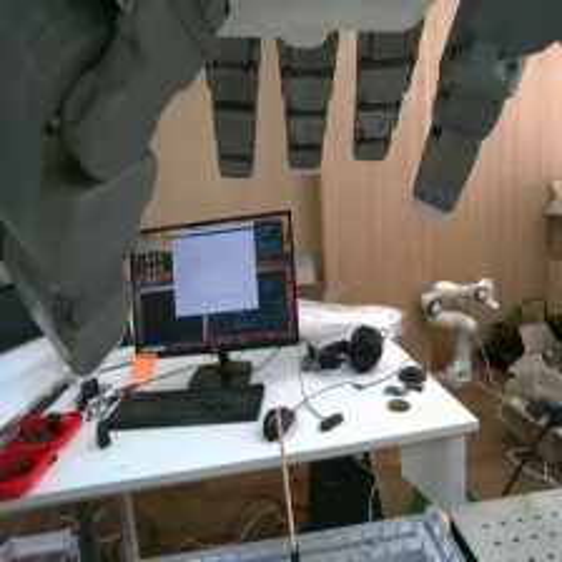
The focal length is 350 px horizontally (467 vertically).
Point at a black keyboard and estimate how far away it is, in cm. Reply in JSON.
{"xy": [166, 407], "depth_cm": 97.3}
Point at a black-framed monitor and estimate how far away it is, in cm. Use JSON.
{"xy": [219, 287], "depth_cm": 110.3}
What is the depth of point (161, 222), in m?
2.696
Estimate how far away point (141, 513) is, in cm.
179.6
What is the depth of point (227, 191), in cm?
272.0
